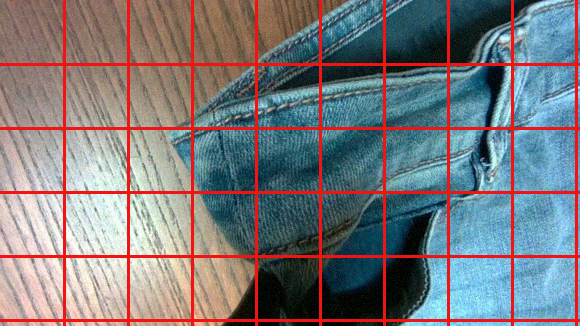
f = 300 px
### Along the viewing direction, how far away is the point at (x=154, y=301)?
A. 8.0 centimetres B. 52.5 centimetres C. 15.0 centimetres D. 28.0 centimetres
C. 15.0 centimetres

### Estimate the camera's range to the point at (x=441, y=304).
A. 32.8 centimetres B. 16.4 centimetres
B. 16.4 centimetres

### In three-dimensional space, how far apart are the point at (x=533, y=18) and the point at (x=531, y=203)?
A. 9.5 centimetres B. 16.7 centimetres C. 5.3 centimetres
A. 9.5 centimetres

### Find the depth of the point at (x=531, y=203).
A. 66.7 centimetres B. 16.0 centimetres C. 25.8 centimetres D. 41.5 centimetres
B. 16.0 centimetres

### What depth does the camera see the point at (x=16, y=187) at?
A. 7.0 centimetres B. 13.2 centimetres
B. 13.2 centimetres

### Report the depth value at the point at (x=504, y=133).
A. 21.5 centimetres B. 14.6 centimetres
B. 14.6 centimetres

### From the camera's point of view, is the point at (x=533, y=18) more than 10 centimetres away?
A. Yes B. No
A. Yes

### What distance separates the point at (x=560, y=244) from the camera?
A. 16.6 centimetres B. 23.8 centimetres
A. 16.6 centimetres

